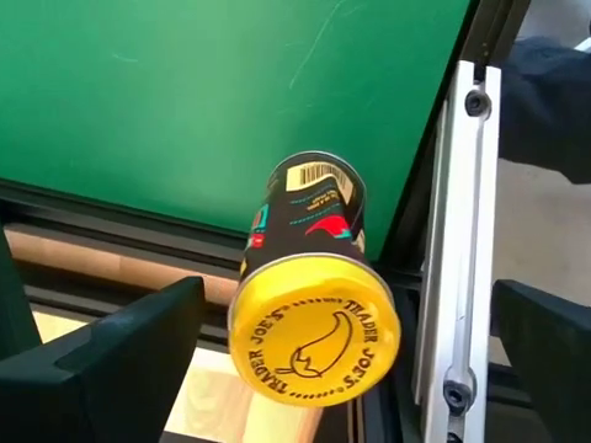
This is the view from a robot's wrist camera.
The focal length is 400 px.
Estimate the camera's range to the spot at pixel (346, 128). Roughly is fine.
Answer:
0.19 meters
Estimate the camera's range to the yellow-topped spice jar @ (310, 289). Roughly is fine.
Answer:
0.10 meters
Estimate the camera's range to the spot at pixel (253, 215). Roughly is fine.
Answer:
0.22 meters
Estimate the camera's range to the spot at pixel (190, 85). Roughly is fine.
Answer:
0.19 meters
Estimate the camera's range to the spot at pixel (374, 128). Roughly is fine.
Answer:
0.19 meters
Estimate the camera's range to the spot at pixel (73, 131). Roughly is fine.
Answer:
0.20 meters
